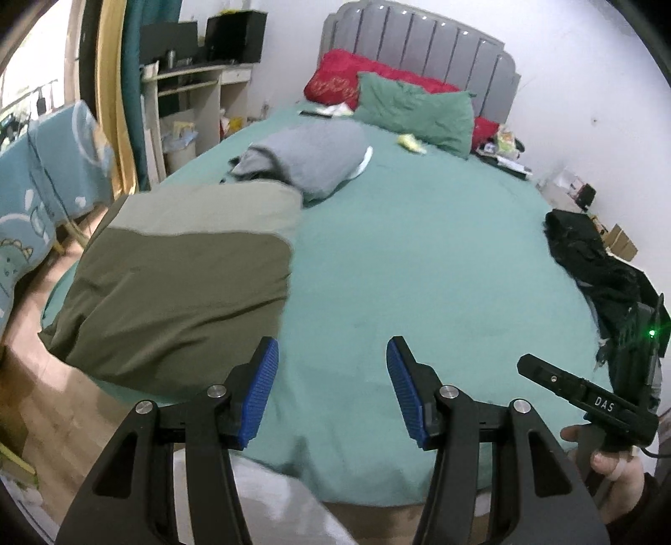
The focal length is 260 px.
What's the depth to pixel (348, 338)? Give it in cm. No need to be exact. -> I'd estimate 32 centimeters.
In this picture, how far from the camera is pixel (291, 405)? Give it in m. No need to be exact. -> Estimated at 0.25 meters.
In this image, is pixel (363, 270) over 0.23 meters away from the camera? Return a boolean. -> True
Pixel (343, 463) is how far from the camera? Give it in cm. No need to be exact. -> I'd estimate 21 centimeters.
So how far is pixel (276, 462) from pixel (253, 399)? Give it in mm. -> Estimated: 200 millimeters.
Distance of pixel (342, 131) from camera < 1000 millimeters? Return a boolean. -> True
